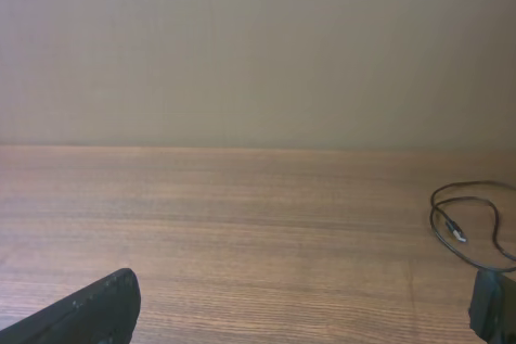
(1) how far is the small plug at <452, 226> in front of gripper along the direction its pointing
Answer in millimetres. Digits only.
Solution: 279
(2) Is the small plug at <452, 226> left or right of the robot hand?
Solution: right
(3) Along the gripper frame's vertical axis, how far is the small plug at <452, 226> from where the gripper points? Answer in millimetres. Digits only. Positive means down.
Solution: 178
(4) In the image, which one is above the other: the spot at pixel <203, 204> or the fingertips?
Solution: the spot at pixel <203, 204>
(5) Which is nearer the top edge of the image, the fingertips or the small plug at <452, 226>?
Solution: the small plug at <452, 226>
